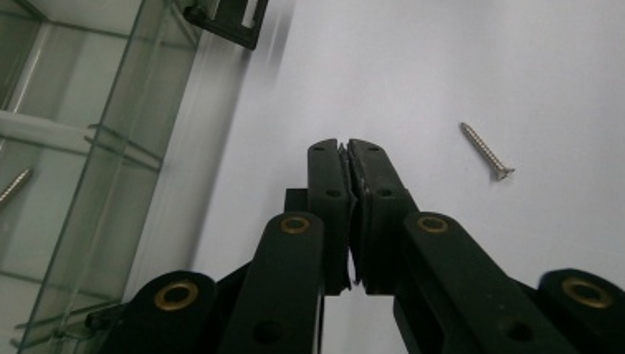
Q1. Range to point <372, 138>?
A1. That's 13.1cm.

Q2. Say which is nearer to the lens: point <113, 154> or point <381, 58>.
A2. Closer: point <113, 154>

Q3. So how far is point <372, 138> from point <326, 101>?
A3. They're about 2.2cm apart.

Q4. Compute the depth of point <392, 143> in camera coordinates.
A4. Maybe 13.1cm.

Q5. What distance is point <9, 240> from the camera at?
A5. 12.7cm from the camera.

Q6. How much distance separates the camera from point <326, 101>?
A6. Somewhere near 13.4cm.

